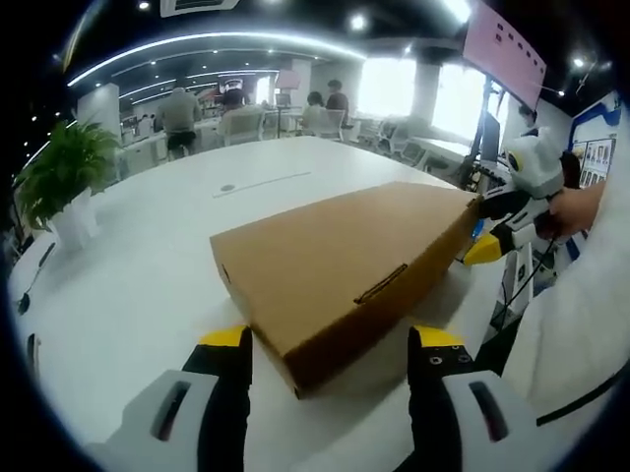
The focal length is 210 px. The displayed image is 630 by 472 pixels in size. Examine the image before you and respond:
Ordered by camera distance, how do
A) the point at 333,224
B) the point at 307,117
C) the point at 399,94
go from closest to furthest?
the point at 333,224 → the point at 307,117 → the point at 399,94

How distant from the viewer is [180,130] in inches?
68.52

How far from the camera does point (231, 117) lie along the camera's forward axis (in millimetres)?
1736

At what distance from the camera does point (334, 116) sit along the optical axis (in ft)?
8.896

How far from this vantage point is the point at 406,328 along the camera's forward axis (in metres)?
0.212

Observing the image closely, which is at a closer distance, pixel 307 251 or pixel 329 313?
pixel 329 313

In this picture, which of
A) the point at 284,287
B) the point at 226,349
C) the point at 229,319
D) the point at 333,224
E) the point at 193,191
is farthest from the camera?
the point at 193,191

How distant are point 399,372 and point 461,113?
4201mm

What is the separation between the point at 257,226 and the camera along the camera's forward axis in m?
0.188

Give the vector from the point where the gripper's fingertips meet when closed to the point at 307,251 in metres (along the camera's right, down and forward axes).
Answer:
(-0.010, -0.042, 0.018)

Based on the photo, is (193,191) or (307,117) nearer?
(193,191)

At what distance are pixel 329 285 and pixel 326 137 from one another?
3.179 meters

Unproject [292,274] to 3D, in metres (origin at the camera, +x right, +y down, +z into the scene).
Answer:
(-0.019, 0.021, 0.120)

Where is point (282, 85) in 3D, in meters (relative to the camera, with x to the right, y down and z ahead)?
(-0.704, -2.498, 2.640)

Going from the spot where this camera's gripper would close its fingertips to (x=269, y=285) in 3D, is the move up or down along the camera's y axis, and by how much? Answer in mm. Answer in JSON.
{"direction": "up", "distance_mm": 24}

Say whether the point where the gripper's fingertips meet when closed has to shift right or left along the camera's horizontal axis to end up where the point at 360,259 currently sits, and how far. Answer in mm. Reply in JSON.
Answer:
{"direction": "right", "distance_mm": 25}

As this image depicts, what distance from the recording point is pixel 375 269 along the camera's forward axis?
120 mm

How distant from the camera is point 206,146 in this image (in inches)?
89.89

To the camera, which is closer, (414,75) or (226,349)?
(226,349)

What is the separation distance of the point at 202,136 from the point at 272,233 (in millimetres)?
2932

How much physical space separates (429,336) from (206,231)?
36.4 cm

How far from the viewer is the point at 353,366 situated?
0.176 m

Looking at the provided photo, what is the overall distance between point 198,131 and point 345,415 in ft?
9.888

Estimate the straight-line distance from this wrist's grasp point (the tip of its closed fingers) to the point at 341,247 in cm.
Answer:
5.1

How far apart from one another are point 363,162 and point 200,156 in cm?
70.4

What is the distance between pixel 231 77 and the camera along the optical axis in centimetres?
218.6

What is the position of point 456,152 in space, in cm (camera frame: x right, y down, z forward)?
(132.6, -87.5, 167.5)
